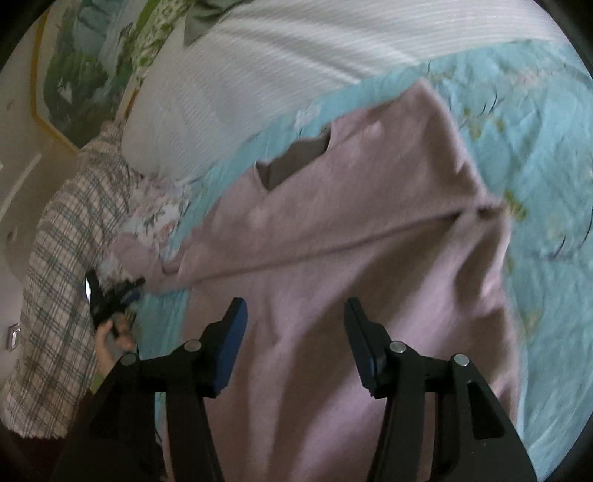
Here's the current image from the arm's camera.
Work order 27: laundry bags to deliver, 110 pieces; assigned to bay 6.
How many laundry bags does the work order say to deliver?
110 pieces
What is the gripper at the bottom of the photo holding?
It isn't holding anything; its jaws are open and empty.
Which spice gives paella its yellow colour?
Saffron
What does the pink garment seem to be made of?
Soft knitted fabric
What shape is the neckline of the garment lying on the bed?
The neckline is V-shaped.
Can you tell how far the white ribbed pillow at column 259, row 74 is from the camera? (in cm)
36.0
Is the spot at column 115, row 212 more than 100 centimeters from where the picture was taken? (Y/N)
N
